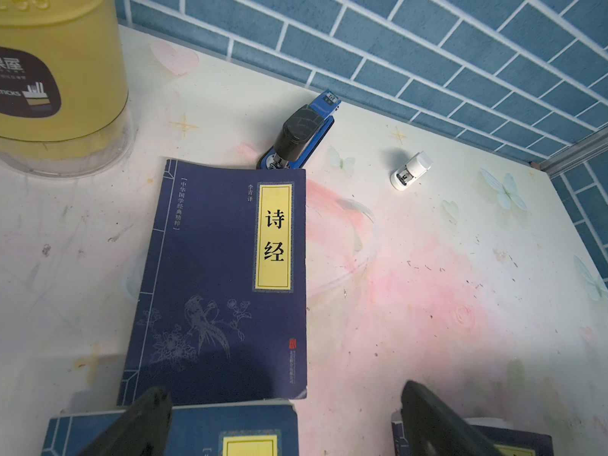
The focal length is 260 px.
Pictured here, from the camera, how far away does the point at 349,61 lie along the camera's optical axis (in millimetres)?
386

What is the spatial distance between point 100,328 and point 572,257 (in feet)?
2.369

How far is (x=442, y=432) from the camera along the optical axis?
0.068 meters

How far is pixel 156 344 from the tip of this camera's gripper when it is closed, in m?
0.124

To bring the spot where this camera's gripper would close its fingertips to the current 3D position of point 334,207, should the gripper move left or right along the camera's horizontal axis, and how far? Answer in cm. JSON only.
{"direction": "right", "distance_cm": 4.1}

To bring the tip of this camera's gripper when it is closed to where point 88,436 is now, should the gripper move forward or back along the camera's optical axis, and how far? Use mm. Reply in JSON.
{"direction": "forward", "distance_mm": 23}

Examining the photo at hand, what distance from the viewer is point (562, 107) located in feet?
1.662

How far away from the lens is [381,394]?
23.3 cm

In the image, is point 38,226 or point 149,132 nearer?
point 38,226

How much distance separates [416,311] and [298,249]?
16.4 centimetres

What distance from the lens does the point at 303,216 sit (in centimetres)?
22.8

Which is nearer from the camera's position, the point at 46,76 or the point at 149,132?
the point at 46,76

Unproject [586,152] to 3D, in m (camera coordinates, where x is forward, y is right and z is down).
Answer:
(0.596, 0.594, -0.148)

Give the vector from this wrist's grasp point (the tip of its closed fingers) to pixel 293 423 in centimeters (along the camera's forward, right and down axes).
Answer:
(4.4, 0.1, 4.6)

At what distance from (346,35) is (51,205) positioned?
0.374 m

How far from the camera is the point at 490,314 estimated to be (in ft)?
1.128

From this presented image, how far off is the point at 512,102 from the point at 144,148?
1.912 feet

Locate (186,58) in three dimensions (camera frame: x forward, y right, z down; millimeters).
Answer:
(300, -138, -185)

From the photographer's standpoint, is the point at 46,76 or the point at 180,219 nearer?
the point at 46,76

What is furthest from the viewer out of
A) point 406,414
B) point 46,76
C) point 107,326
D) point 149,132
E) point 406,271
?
point 406,271

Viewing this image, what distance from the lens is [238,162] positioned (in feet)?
0.891

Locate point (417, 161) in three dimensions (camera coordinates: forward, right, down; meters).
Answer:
(0.340, 0.142, -0.077)

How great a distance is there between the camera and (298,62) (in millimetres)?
379

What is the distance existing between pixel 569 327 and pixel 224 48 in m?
0.631

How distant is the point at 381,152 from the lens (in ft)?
1.261

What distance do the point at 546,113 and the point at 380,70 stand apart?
346 mm

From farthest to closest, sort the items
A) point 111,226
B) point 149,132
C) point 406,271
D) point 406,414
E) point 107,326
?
point 406,271 → point 149,132 → point 111,226 → point 107,326 → point 406,414
